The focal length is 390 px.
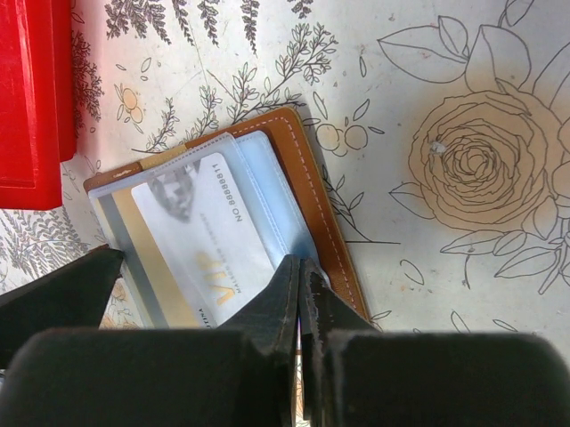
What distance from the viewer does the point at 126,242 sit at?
0.668 ft

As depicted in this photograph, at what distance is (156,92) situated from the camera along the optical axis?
171 millimetres

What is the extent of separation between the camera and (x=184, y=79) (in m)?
0.159

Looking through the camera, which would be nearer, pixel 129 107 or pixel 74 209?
pixel 129 107

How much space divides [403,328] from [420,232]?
0.040 metres

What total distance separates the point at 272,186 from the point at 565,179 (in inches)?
3.50

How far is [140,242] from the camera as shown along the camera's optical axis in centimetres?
19.3

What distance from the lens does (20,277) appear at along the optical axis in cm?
36.4

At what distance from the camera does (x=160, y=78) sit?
0.545ft

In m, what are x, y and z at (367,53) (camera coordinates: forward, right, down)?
(0.113, 0.024, -0.047)

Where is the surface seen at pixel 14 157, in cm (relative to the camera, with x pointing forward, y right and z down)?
(18.4, -12.6, -2.6)

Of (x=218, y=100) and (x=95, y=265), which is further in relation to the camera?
(x=95, y=265)

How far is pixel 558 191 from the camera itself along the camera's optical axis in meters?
0.097

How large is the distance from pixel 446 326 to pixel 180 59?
0.468 feet

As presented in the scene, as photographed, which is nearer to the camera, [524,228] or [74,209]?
[524,228]

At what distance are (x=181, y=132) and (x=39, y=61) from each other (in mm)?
63

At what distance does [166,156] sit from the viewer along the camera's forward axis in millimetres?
167

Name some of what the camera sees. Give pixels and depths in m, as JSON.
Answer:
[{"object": "white card", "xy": [207, 222], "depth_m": 0.159}, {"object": "card holder", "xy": [313, 187], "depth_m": 0.136}]
